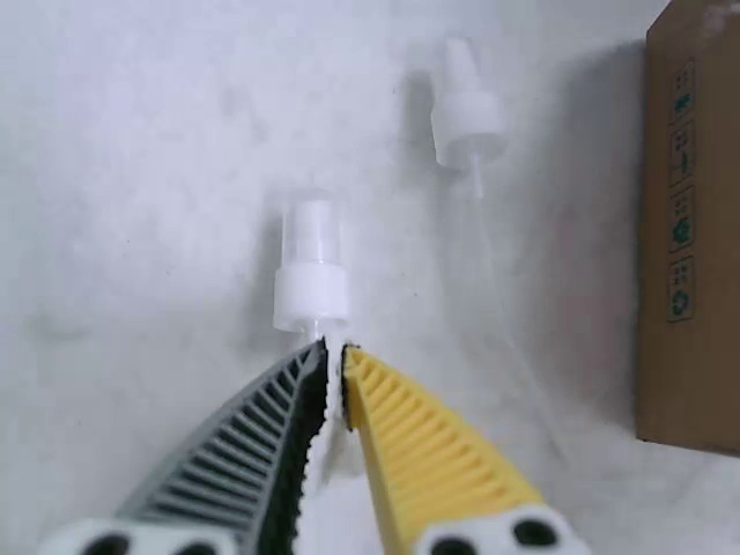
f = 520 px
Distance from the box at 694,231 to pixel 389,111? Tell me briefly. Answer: About 10.5 cm.
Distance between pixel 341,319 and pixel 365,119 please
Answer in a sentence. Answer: The distance is about 7.6 cm.
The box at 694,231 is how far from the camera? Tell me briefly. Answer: Approximately 15.0 cm.
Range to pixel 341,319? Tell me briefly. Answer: 15.6 cm.
